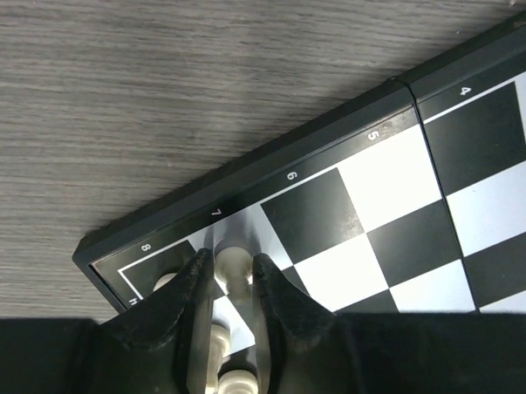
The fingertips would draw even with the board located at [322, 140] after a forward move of 2.3 cm.
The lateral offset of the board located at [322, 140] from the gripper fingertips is 3.3 cm right.
